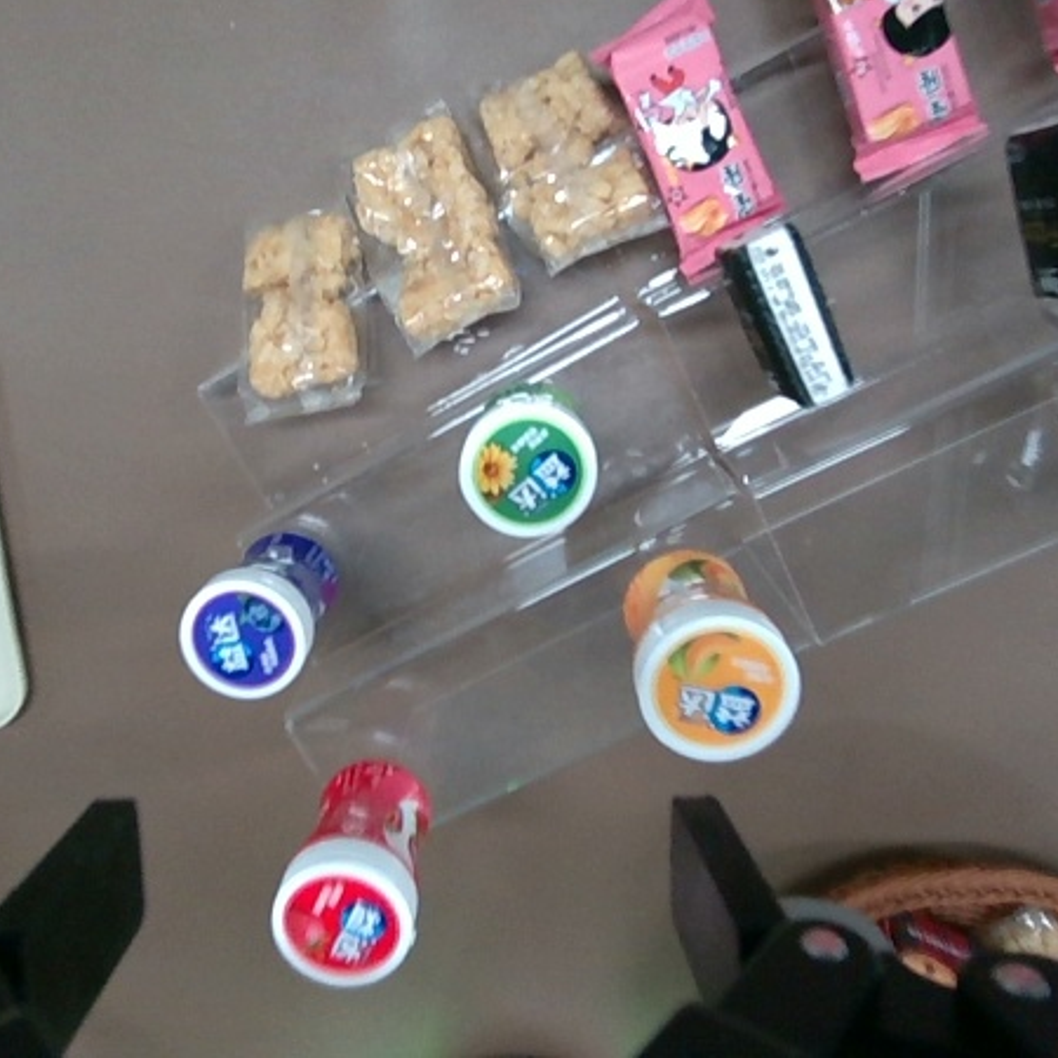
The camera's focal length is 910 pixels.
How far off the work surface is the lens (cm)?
around 52.7 centimetres

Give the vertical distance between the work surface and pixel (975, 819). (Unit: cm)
around 0.0 centimetres

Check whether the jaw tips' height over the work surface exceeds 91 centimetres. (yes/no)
no

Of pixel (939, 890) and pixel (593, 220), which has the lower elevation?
pixel (939, 890)

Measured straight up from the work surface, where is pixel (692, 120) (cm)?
around 6.8 centimetres

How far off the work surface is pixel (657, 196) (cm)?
around 6.0 centimetres

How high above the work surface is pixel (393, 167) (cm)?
around 3.0 centimetres

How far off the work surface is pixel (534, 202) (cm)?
around 4.3 centimetres

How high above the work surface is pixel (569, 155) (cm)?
around 4.0 centimetres

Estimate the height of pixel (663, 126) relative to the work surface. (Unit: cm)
around 6.8 centimetres

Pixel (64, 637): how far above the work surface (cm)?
around 0.0 centimetres

